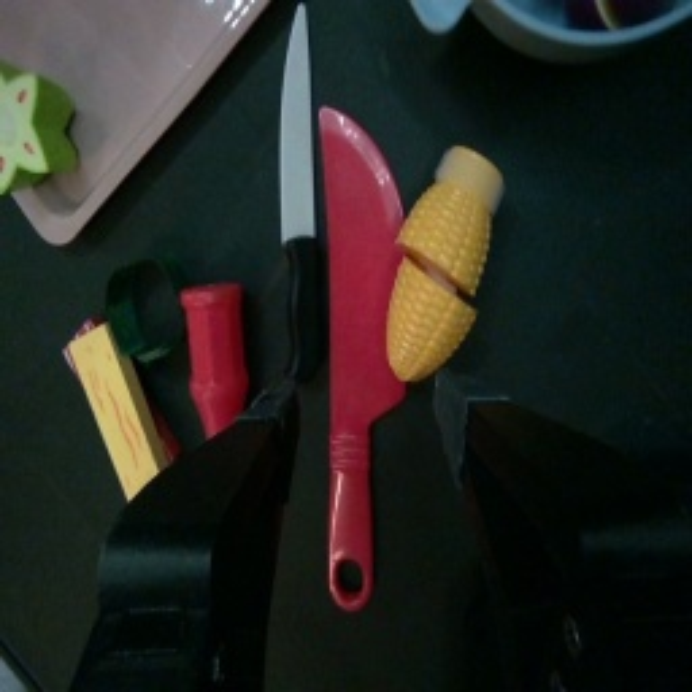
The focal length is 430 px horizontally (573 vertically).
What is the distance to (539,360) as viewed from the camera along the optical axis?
19.7 centimetres

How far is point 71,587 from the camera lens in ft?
0.904

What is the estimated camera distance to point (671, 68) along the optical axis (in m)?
0.172

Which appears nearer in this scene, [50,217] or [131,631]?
[131,631]

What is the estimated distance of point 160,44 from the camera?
21.2cm

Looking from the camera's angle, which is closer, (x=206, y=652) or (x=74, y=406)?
(x=206, y=652)

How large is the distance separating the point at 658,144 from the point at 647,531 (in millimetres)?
158

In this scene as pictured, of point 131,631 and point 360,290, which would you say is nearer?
point 131,631

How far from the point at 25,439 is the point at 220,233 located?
0.170m

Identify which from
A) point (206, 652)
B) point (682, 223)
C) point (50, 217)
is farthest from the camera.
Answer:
point (50, 217)

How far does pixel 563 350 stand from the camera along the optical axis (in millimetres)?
194

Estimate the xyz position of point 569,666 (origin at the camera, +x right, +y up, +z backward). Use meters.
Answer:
(0.040, -0.043, -0.076)

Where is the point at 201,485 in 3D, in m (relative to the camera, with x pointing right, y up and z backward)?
(-0.028, -0.020, -0.083)

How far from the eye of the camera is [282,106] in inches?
8.01

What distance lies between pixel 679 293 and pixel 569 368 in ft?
0.165

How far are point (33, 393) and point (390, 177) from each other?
0.238 meters

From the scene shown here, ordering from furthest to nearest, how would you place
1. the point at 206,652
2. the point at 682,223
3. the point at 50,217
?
1. the point at 50,217
2. the point at 682,223
3. the point at 206,652

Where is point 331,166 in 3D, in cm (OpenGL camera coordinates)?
(-0.7, 6.5, -20.2)

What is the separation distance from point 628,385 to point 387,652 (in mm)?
161

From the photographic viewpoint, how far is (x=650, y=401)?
0.189 m

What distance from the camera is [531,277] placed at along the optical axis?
0.634 ft

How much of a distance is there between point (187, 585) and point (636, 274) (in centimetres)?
19.9

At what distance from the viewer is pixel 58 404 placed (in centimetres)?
25.8
